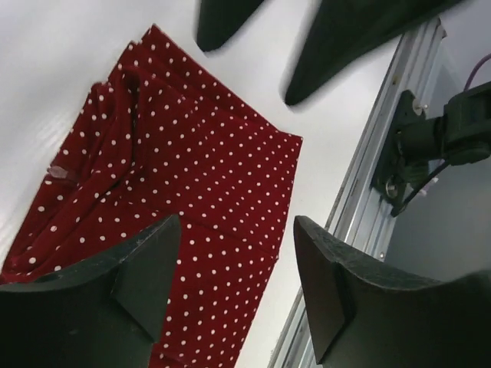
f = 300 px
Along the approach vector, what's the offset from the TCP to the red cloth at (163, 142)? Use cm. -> About 10.5 cm.
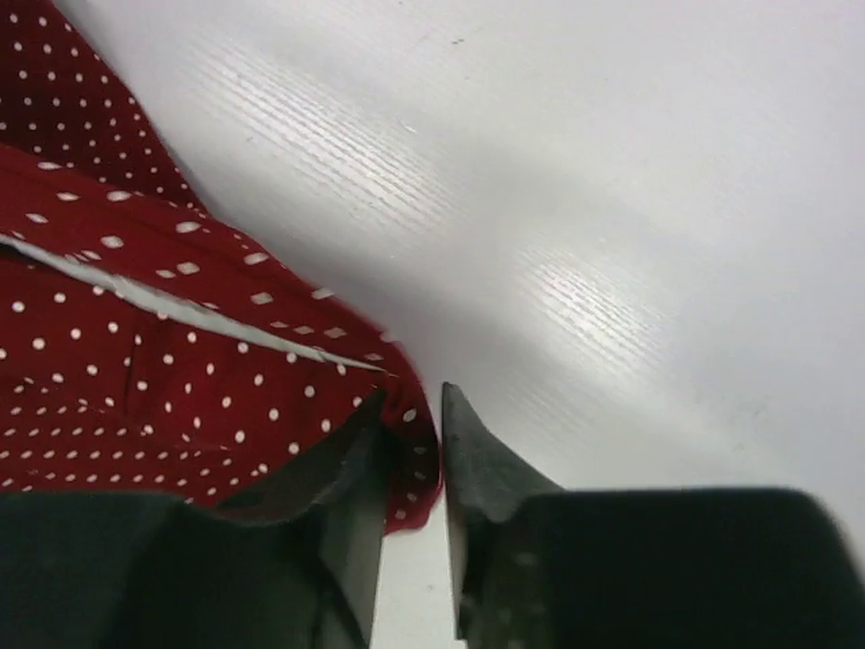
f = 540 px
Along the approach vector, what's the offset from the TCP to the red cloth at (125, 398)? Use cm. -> About 7.1 cm.
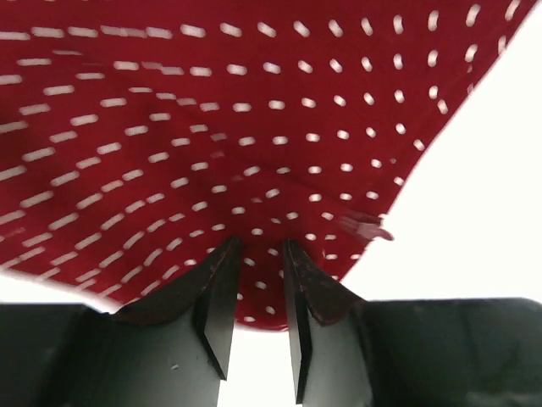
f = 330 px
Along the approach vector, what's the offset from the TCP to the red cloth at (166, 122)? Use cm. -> About 2.8 cm.
